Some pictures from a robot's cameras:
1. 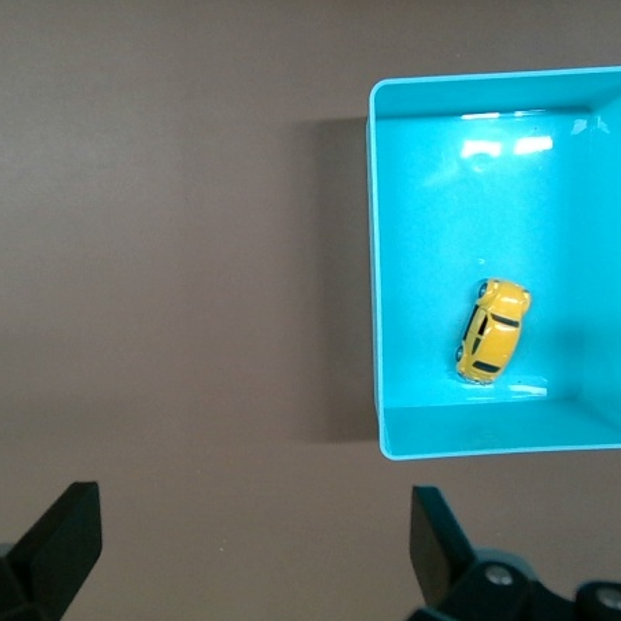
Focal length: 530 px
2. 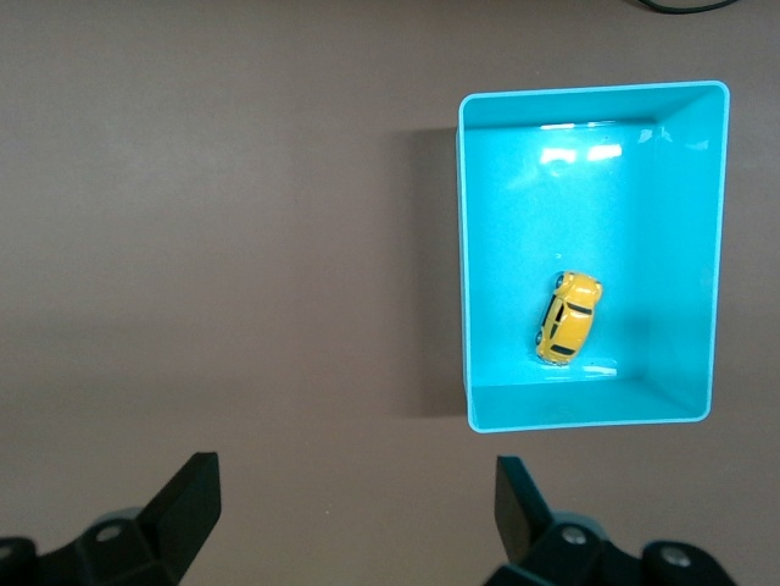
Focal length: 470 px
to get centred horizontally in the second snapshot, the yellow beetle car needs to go left.
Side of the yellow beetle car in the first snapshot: right.
